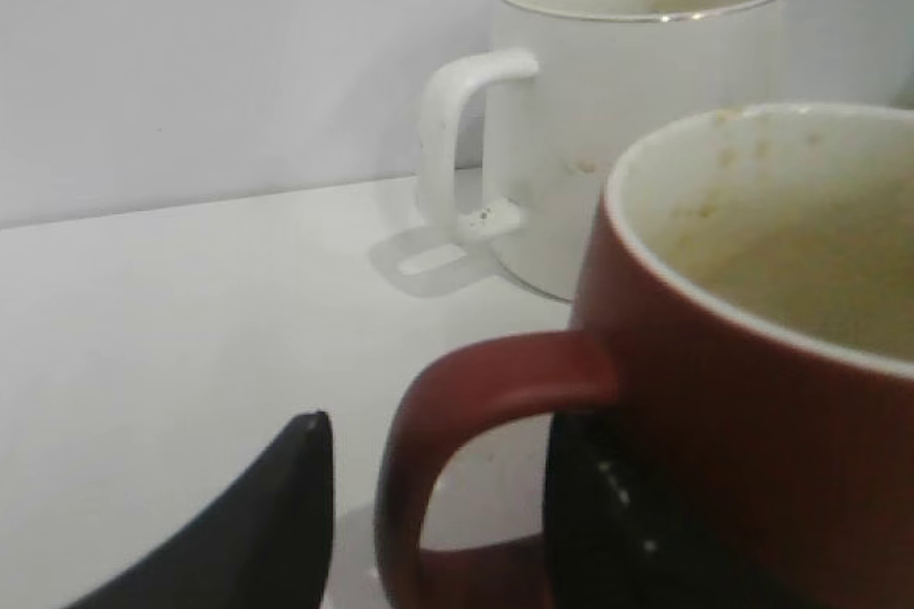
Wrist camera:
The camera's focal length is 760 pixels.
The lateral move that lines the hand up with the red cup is 3.5 cm to the right.
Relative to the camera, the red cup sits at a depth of 8.1 cm.
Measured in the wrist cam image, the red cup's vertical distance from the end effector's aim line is 3.1 cm up.
